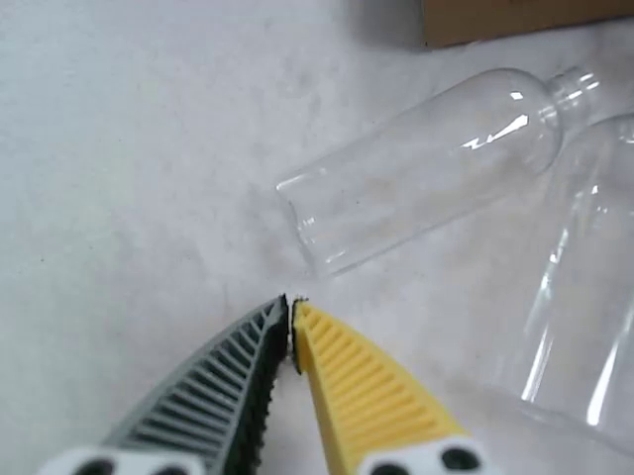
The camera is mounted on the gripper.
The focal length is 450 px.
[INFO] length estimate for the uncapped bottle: 0.14 m
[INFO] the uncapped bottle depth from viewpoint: 0.17 m
